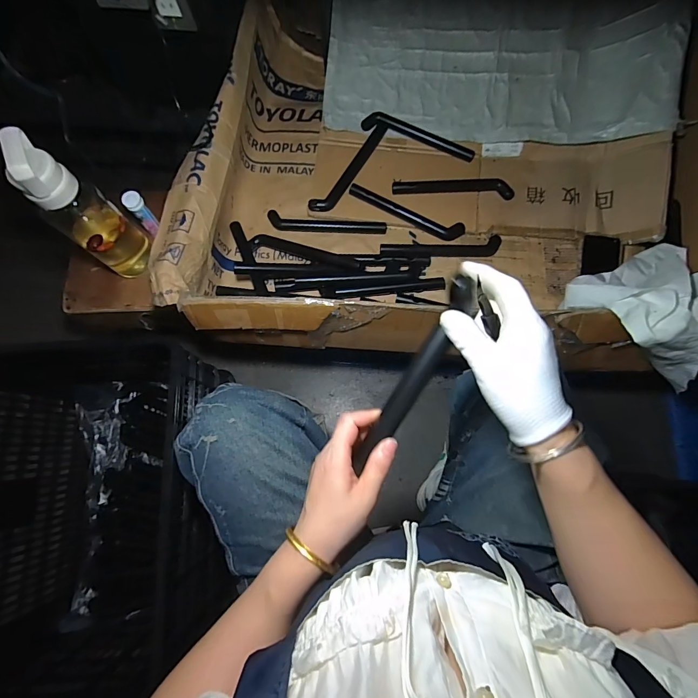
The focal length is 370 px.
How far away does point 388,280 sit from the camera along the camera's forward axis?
721 mm

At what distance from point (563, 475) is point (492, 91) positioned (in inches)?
30.85

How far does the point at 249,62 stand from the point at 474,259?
0.583m

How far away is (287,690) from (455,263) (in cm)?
68.5

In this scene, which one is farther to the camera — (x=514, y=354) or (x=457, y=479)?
(x=457, y=479)

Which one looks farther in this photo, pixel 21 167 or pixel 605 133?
pixel 605 133

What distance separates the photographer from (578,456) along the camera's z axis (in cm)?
29.0

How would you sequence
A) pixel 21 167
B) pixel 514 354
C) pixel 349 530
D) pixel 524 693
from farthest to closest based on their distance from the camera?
pixel 21 167
pixel 349 530
pixel 514 354
pixel 524 693

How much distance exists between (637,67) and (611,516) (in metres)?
0.812

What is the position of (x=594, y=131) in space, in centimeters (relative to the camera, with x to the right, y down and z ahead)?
(47.2, -42.0, 70.7)

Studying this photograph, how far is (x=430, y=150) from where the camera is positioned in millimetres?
781

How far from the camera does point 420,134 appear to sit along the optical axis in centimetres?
77.7

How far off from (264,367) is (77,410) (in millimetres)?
419

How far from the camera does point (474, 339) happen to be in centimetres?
29.4

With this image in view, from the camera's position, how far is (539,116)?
73.9cm

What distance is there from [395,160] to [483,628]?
31.16 inches

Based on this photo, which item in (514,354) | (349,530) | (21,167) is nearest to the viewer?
(514,354)

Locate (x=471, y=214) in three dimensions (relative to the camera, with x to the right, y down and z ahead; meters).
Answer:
(0.250, -0.275, 0.751)

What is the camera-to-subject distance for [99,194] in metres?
0.570

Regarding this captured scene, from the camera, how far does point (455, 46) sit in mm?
752

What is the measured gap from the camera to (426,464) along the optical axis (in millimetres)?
844

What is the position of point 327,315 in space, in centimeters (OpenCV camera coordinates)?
(-3.4, -5.5, 59.3)

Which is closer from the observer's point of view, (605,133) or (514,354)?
(514,354)
